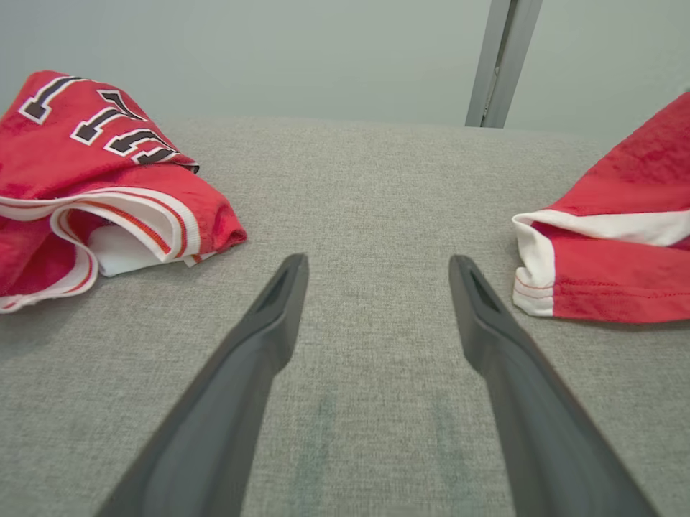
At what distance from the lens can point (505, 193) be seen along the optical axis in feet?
0.83

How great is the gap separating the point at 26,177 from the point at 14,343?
0.261 ft

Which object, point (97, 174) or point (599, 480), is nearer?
point (599, 480)

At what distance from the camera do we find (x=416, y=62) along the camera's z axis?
0.58 metres

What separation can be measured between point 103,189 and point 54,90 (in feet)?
0.25

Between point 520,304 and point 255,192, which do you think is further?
point 255,192

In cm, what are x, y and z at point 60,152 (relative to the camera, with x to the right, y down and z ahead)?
(-14.9, -5.6, 18.7)

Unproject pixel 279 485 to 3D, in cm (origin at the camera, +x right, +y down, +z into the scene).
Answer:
(-2.4, 8.3, 13.0)

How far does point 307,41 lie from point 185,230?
512mm

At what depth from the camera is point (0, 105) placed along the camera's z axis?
0.64 meters

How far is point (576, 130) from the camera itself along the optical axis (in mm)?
632

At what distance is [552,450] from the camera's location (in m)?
0.06

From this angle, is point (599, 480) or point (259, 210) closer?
point (599, 480)

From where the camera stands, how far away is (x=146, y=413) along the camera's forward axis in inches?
5.81

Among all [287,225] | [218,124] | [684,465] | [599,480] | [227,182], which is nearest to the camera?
[599,480]

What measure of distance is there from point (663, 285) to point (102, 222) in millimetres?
297

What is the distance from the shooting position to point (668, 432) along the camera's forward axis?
136mm

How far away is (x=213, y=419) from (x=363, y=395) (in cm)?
9.8

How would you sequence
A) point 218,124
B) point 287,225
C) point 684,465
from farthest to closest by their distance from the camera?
point 218,124 > point 287,225 > point 684,465

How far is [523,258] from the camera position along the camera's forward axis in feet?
0.62

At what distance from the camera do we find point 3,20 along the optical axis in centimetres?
54.3

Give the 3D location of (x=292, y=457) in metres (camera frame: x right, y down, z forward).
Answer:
(-0.020, 0.076, 0.136)

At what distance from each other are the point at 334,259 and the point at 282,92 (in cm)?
51.5
